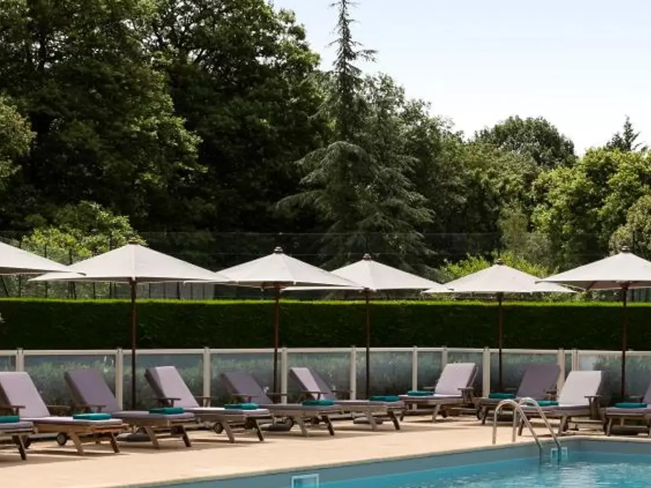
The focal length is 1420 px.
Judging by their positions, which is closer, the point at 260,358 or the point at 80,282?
the point at 260,358

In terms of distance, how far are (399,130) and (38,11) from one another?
1168cm

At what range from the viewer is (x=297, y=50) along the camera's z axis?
51.0m

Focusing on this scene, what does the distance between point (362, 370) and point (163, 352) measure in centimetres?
439

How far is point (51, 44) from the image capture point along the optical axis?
4464cm

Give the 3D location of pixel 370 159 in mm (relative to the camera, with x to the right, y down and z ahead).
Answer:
(1380, -2604, 43994)

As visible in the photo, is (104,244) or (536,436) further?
(104,244)

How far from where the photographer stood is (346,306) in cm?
2860

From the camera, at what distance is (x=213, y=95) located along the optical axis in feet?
162

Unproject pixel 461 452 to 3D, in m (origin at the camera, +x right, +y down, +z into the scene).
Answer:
(1.58, 2.42, 16.50)

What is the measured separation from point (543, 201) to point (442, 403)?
46822 millimetres

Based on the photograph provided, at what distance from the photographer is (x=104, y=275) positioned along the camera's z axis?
690 inches

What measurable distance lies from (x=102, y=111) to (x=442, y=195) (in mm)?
13457

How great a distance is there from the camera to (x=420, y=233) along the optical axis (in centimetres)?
4447

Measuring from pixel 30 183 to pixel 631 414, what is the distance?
27836mm

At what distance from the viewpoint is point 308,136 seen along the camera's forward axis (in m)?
49.9

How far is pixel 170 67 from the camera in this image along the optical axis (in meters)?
49.5

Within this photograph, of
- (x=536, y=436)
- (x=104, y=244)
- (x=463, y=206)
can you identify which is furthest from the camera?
(x=463, y=206)

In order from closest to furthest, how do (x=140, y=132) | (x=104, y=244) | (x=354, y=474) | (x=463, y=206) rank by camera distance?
(x=354, y=474) < (x=104, y=244) < (x=140, y=132) < (x=463, y=206)

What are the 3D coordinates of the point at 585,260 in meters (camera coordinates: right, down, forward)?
(9.25, 0.61, 50.98)

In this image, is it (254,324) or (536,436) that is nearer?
(536,436)

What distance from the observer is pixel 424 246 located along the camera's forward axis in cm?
4420

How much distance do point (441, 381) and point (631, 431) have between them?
3258 mm
